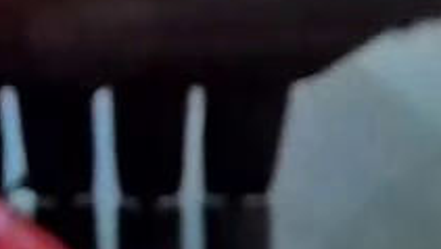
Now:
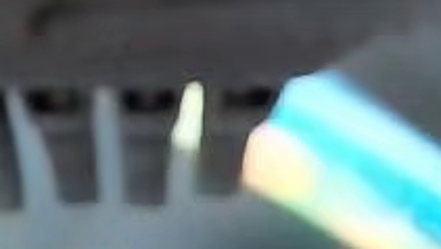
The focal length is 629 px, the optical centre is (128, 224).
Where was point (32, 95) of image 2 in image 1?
on the gripper
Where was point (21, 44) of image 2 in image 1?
on the gripper
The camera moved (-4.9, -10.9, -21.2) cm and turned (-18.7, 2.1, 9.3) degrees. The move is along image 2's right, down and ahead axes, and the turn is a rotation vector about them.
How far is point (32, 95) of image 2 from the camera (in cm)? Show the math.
Match in image 1: it moves with the camera, so can't triangulate
Estimated depth ≈ 9.4 cm
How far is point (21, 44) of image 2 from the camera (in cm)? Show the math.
Match in image 1: it moves with the camera, so can't triangulate
Estimated depth ≈ 6.8 cm
